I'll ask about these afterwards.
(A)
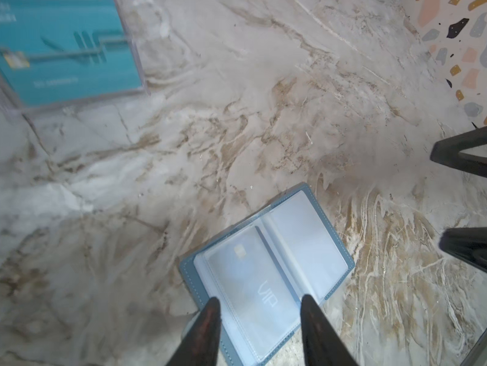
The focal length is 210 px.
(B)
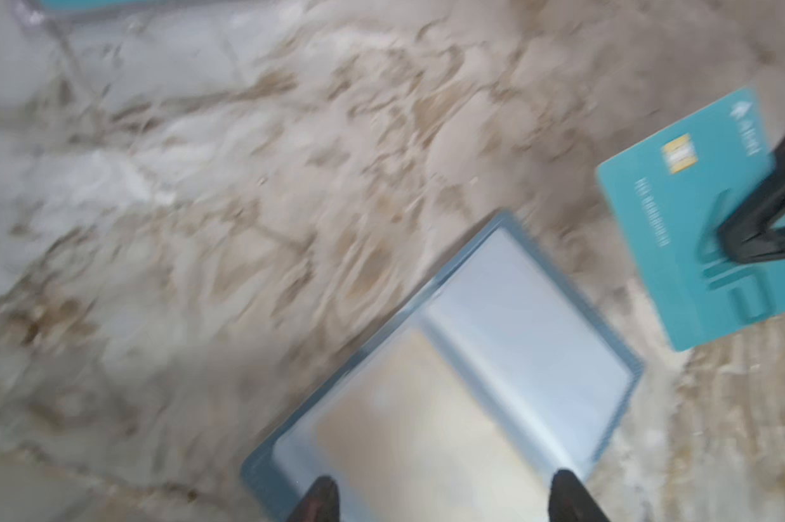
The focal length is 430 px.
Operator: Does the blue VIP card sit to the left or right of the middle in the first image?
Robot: Left.
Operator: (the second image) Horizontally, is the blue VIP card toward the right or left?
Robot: Right.
